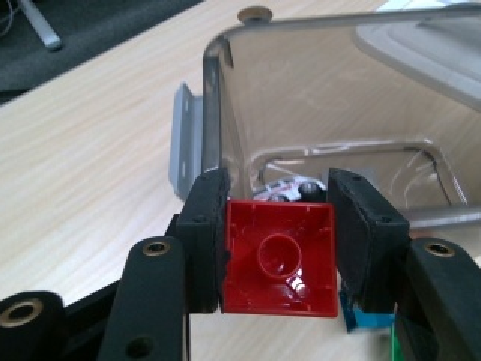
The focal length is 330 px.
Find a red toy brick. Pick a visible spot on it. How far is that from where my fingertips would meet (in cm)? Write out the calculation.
Where the fingertips would meet: at (278, 202), depth ≈ 11.4 cm
Red toy brick: at (278, 257), depth ≈ 9.5 cm
Ahead = object depth − fingertip depth = 9.5 − 11.4 = -1.9 cm
Right of the fingertips ≈ -0.1 cm
Down from the fingertips ≈ 1.5 cm
Distance = √(ahead² + right² + down²) = √((-1.9)² + (-0.1)² + 1.5²) = 2.4 cm
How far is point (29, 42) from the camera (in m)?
1.503
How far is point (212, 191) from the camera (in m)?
0.093
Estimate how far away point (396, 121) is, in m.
0.322
